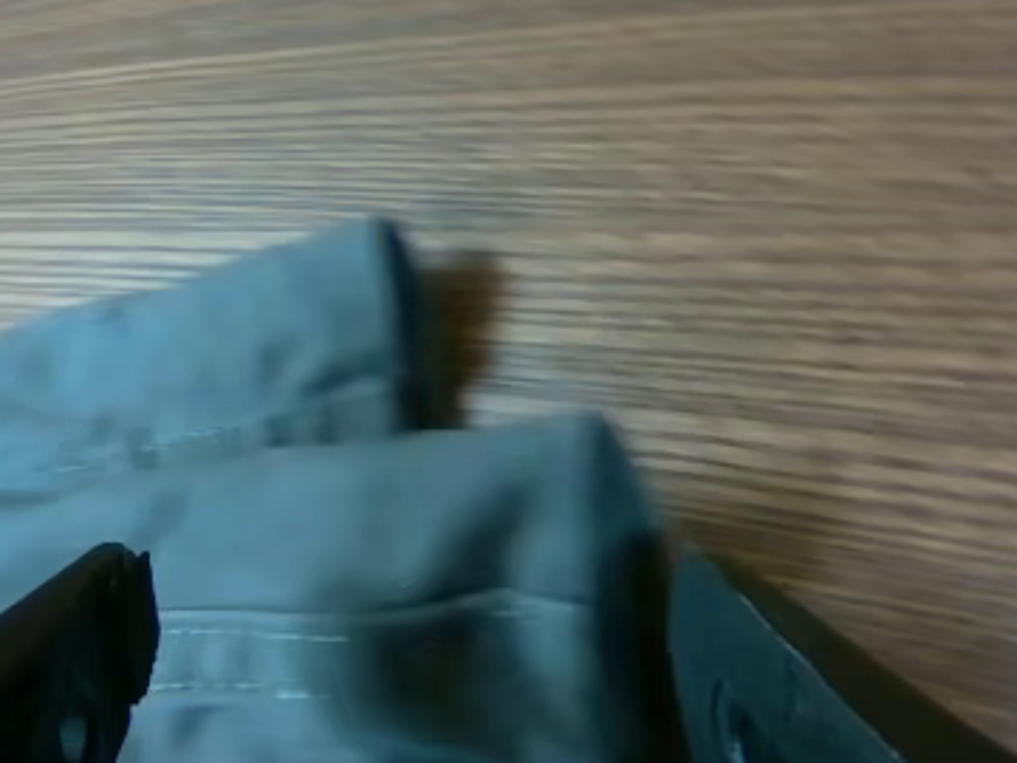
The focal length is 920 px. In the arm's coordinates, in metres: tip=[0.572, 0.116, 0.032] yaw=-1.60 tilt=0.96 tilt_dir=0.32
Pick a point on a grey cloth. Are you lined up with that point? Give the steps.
Grey cloth: at (394, 558)
Going straight down, the gripper lands at: (534, 615)
Error right in the picture ≈ -0.021 m
Error up in the picture ≈ 0.008 m
Picture right, in the arm's axes = (cos(yaw), sin(yaw)) = (cos(-1.60), sin(-1.60)) = (-0.029, -1.000)
Picture up, in the arm's axes = (-sin(yaw), cos(yaw)) = (1.000, -0.029)
Move = error right × picture right + error up × picture up = -0.021 × (-0.029, -1.000) + 0.008 × (1.000, -0.029) = (0.009, 0.021) m
Goal = tip + move = (0.572, 0.116) + (0.009, 0.021) = (0.581, 0.137) m
Length of the move = √(0.009² + 0.021²) = 0.023 m
Lined up (within 0.02 m)? 0.023 ≥ 0.02, so no
